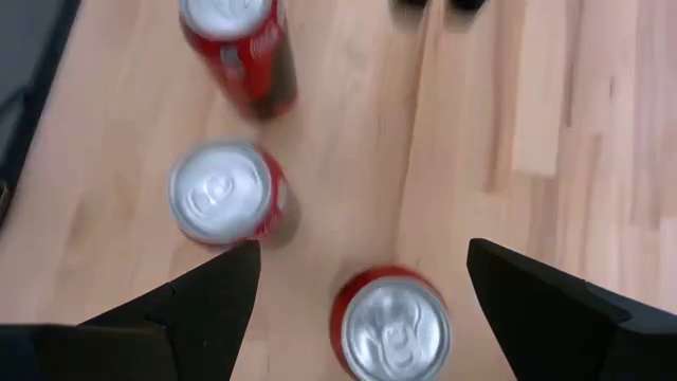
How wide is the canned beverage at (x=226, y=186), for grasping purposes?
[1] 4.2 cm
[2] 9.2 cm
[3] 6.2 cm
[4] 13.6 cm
[3]
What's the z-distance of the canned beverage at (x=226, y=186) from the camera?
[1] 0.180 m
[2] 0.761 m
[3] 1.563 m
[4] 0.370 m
[1]
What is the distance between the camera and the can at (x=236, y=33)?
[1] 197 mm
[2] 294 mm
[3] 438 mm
[1]
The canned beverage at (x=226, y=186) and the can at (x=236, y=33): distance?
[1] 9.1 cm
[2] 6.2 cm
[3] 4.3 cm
[1]
